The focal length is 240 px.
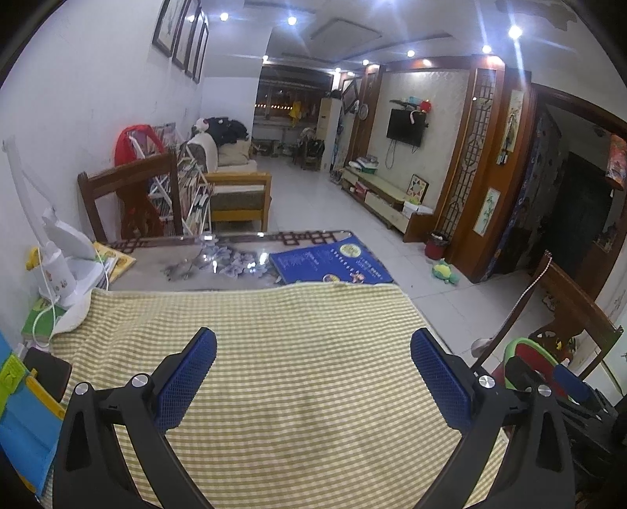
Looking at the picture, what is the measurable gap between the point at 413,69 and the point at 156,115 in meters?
3.15

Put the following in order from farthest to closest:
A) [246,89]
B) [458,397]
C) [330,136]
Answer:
[330,136]
[246,89]
[458,397]

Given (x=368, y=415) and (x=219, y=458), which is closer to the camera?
(x=219, y=458)

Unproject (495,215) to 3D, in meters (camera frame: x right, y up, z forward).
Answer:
(1.703, 0.384, 1.770)

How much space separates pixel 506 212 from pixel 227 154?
10.701 feet

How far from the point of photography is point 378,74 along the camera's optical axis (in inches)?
119.39

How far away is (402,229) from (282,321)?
2455 mm

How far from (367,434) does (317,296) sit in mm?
292

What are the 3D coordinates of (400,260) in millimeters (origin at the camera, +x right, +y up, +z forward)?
(828, -55, 2209)

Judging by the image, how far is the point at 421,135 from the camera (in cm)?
252.3

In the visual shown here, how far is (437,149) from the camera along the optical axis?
7.760ft

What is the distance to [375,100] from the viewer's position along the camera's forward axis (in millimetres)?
3309

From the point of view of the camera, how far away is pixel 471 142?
73.28 inches

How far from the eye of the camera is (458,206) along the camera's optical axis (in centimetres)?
216.7

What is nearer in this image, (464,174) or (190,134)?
(464,174)

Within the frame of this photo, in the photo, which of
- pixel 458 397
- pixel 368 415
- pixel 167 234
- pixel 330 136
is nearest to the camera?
pixel 458 397

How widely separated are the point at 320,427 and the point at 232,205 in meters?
1.92

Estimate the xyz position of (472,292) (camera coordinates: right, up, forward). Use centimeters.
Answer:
(151.0, -34.9, 191.8)

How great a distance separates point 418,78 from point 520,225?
2.25 metres

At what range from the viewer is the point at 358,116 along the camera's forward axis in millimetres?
3761

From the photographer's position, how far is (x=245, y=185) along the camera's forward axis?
194.8 cm

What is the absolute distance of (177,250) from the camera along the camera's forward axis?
57.2 centimetres

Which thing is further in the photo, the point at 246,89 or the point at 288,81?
the point at 288,81
